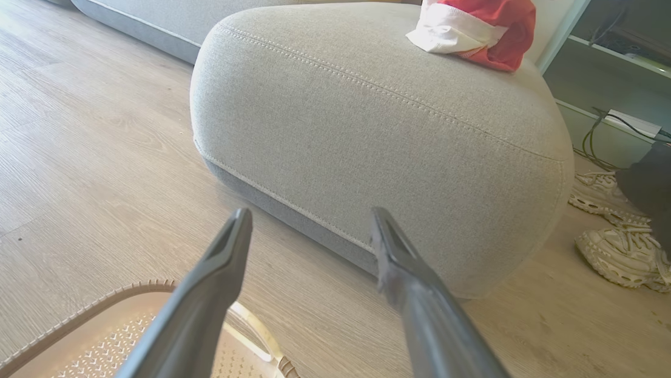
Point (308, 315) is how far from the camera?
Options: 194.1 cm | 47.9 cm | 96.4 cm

47.9 cm

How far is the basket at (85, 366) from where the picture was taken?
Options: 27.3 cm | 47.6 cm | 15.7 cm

27.3 cm

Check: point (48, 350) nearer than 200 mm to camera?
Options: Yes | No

No

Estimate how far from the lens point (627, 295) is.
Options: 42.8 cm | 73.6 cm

73.6 cm

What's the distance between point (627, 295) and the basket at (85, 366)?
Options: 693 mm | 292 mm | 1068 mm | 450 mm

1068 mm

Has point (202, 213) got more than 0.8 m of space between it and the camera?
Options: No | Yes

No

